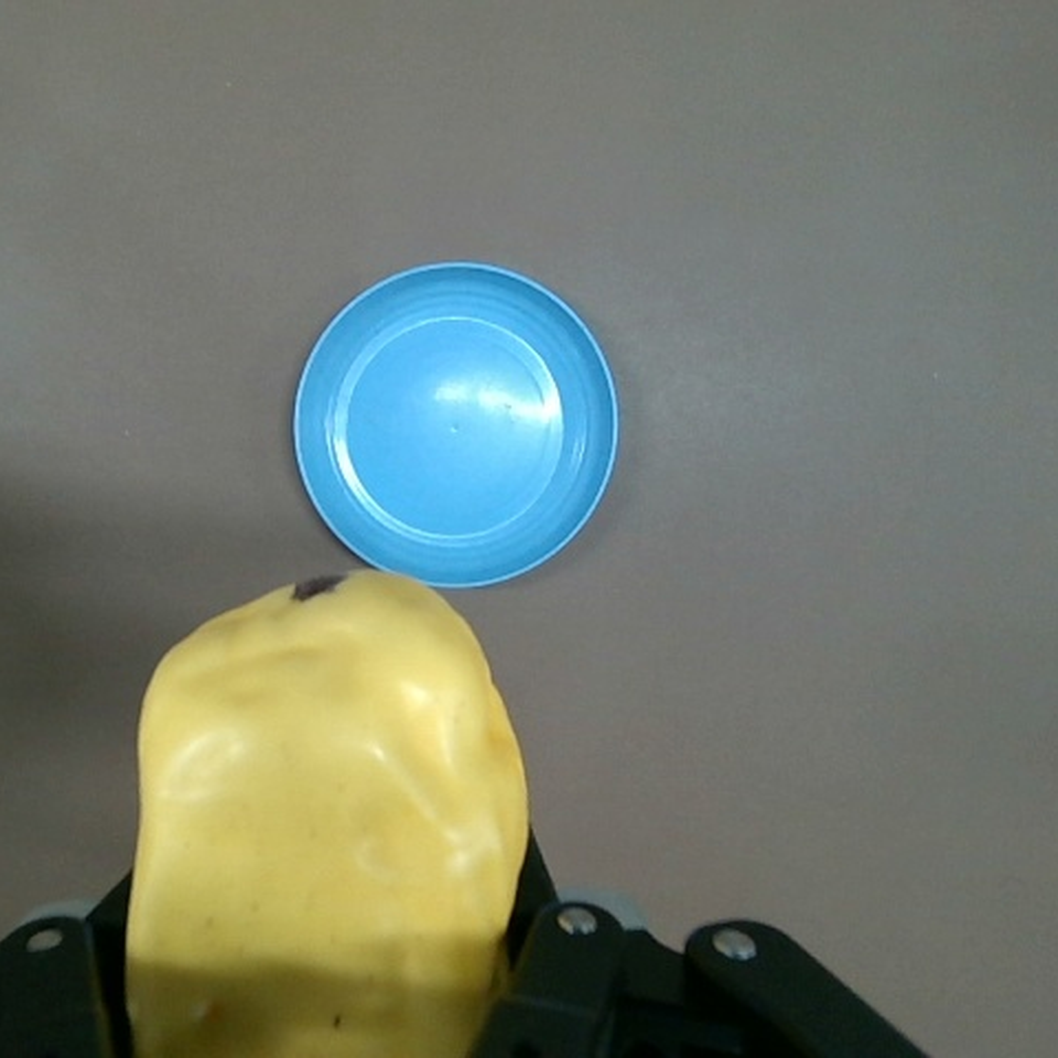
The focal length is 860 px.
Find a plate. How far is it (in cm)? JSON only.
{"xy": [457, 395], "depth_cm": 53.5}
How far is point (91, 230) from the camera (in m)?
0.54
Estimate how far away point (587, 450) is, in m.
0.53
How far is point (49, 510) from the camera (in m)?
0.56
